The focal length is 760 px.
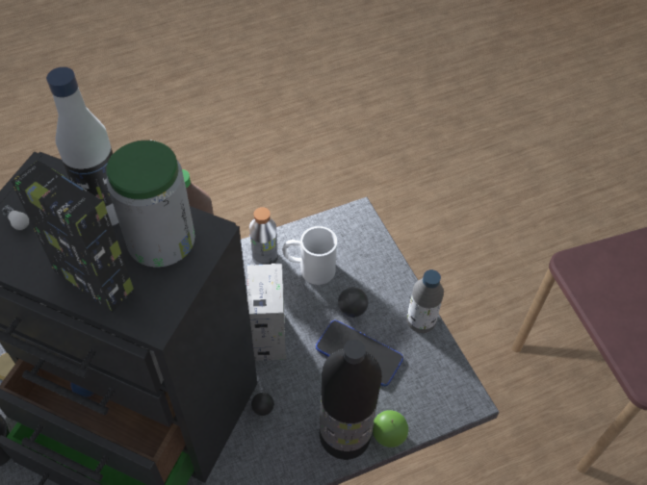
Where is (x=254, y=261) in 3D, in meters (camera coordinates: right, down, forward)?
(-0.136, 0.037, 1.503)

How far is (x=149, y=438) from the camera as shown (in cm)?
116.0

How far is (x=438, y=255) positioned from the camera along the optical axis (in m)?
2.50

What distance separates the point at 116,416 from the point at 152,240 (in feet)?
1.37

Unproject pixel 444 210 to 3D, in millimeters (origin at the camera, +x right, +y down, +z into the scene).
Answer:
(409, -109, 2614)

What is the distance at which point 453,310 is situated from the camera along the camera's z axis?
2384 mm

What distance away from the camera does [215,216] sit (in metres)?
0.99

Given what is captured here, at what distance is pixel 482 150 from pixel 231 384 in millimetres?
1819

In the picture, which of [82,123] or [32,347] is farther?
[32,347]

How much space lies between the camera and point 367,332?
4.676 feet

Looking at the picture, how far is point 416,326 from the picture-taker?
55.68 inches

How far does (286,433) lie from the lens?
130.6 centimetres

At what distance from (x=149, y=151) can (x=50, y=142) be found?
6.855ft

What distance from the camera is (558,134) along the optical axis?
2.83 meters

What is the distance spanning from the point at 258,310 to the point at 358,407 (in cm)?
24.8

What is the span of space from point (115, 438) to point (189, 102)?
1.94m

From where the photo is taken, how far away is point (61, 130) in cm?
85.0

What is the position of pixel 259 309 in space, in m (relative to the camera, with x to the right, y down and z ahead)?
(-0.106, 0.110, 1.254)

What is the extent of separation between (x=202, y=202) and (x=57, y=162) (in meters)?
0.29
